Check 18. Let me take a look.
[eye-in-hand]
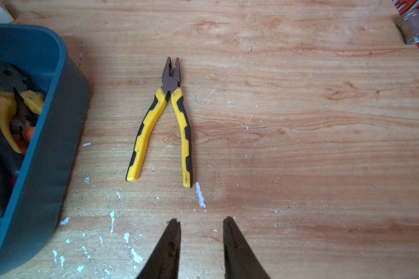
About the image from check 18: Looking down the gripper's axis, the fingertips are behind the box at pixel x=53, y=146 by 7.6 centimeters.
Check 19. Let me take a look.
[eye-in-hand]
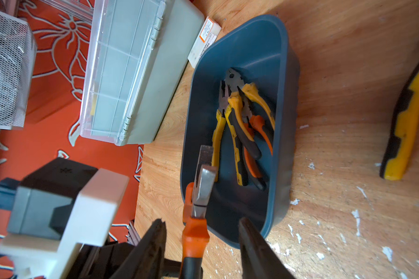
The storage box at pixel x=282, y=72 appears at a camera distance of 15.0 centimeters.
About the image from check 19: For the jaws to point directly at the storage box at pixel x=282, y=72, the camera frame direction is up.
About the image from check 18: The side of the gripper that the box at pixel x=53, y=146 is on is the left.
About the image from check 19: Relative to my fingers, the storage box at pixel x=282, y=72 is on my right.
